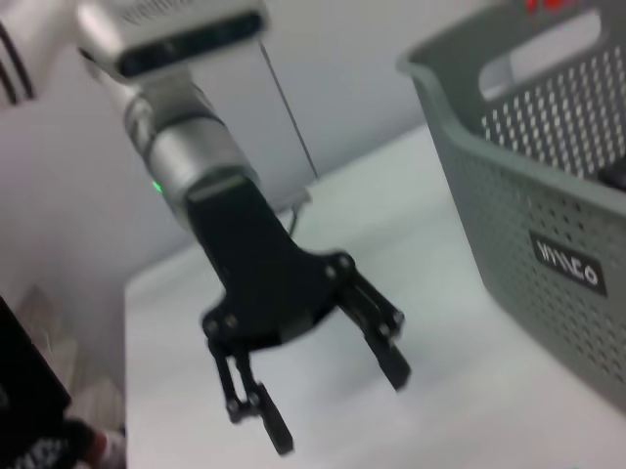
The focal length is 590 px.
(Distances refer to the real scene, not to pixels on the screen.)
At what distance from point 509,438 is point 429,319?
0.134 meters

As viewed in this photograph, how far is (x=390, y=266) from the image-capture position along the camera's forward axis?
56.9 centimetres

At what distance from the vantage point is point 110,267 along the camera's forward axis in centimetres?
80.2

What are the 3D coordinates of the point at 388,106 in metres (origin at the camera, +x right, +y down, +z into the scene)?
(0.101, -0.189, 0.852)

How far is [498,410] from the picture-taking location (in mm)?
383

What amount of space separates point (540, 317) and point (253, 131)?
527 mm

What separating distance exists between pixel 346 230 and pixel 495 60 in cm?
27.0

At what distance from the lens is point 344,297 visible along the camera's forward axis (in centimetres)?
35.1

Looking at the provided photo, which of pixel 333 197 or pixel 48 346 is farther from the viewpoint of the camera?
pixel 48 346

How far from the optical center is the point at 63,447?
0.855 meters

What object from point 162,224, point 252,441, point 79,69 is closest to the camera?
point 252,441

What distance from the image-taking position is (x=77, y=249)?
78.1 centimetres

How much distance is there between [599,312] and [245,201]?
20.6 centimetres

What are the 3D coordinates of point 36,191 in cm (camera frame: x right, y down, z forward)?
(-34.9, -5.6, 74.1)

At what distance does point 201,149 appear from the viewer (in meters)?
0.379

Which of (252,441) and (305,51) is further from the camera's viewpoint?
(305,51)

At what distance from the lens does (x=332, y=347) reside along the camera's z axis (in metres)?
0.504
